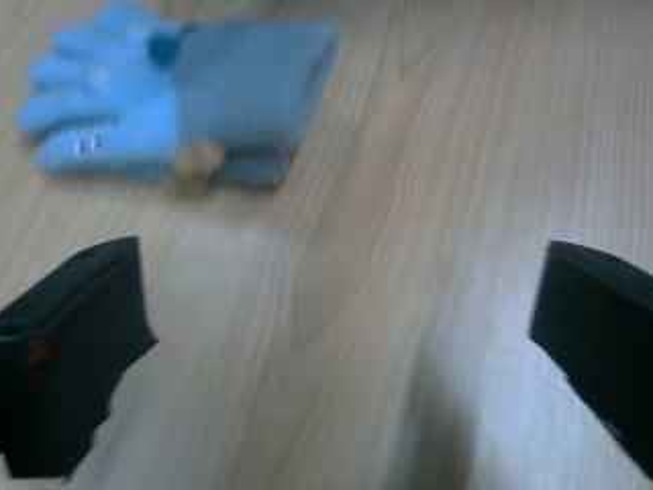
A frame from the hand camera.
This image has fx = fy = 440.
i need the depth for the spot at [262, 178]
about 0.160 m

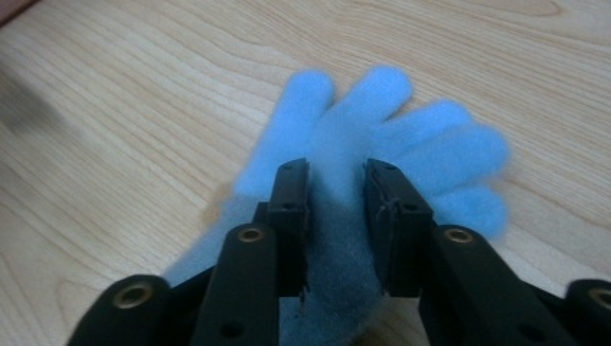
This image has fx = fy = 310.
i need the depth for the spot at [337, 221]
about 0.092 m

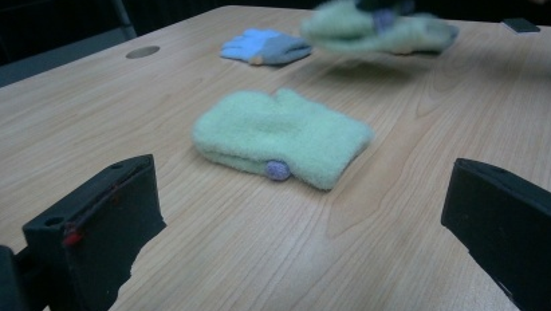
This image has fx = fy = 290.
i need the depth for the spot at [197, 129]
about 0.199 m

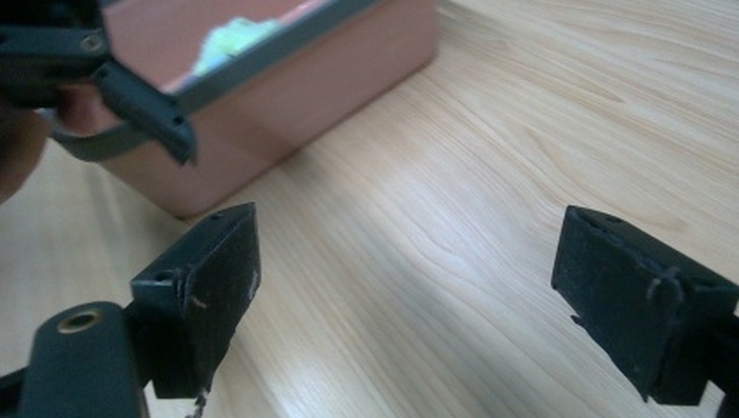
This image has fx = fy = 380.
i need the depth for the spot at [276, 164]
about 0.273 m

